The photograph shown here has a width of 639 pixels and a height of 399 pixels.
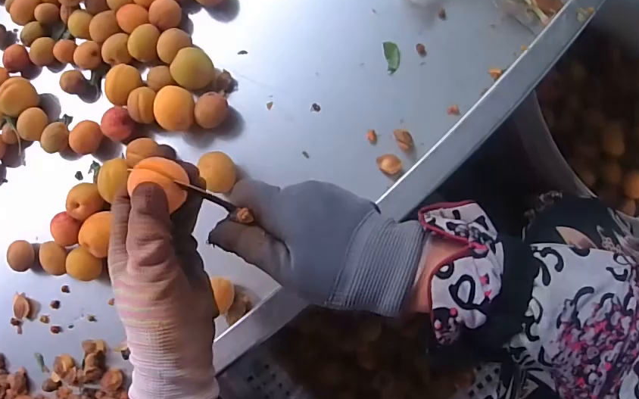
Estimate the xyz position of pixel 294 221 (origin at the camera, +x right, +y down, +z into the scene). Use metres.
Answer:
(-0.014, 0.013, 0.263)

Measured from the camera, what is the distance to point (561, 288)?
24.6cm

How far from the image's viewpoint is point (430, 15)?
43.4 cm

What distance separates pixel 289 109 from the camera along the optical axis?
44.7cm

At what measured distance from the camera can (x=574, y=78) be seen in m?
0.575

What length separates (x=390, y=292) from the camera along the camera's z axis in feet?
0.853

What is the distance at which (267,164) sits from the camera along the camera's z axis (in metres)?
0.446

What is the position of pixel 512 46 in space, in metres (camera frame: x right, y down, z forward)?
(0.201, -0.148, 0.421)

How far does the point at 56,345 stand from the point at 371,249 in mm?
395

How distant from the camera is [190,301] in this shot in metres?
0.276

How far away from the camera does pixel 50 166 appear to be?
48.2 cm

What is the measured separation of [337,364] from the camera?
2.278ft

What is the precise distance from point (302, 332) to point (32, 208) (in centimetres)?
44.9

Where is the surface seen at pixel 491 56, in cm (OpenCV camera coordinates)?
(17.4, -13.5, 41.9)
